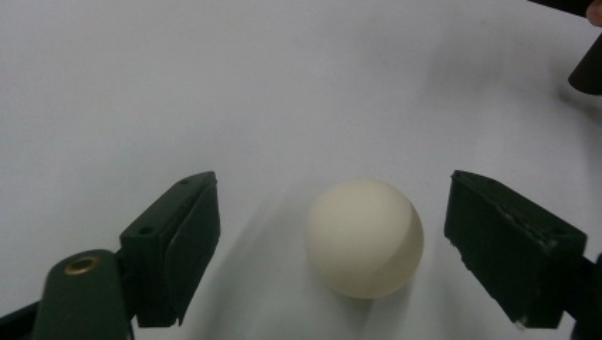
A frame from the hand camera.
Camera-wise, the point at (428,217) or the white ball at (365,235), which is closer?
the white ball at (365,235)
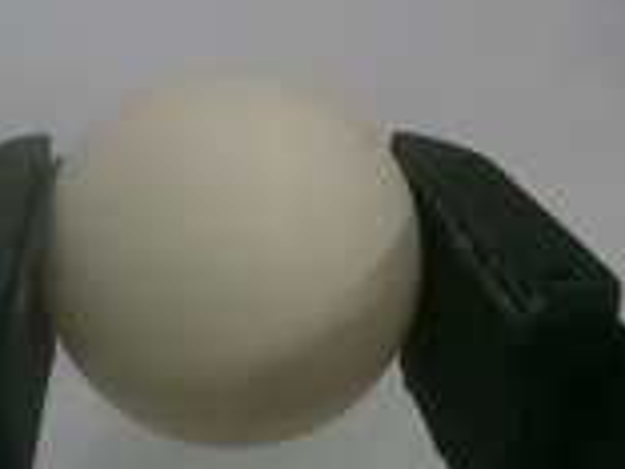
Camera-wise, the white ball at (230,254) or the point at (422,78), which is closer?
the white ball at (230,254)
